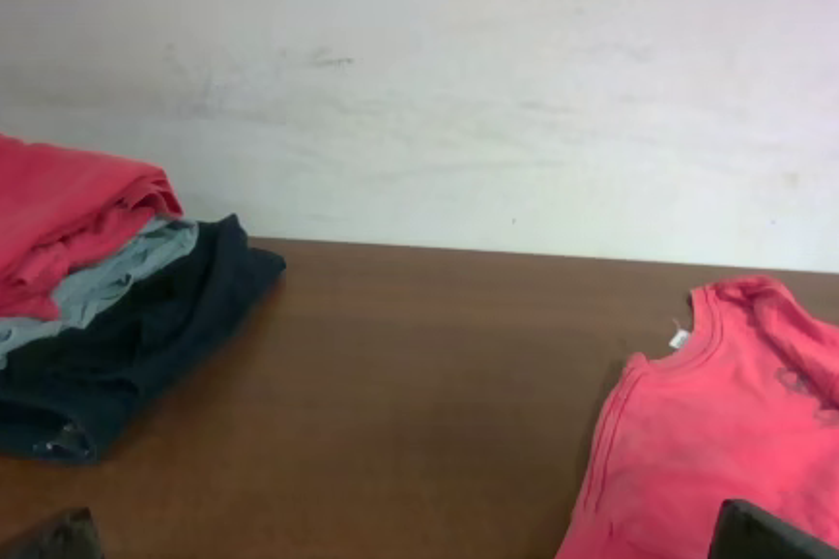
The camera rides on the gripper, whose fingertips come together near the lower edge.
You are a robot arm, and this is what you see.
Query: How far is the pale grey garment at column 93, row 287 from where the picture was taken? [mm] Roughly is fine. Say it as you would aloud.
Result: Four hundred millimetres
Query: Is the pale grey garment at column 93, row 287 located on the left relative to the gripper in this image? (Y/N)
Result: Y
Query: Say how far the tool tip is from the wrinkled cloth at column 51, row 409. [mm] Roughly is fine. Say it as you would aloud.
Result: Three hundred nine millimetres
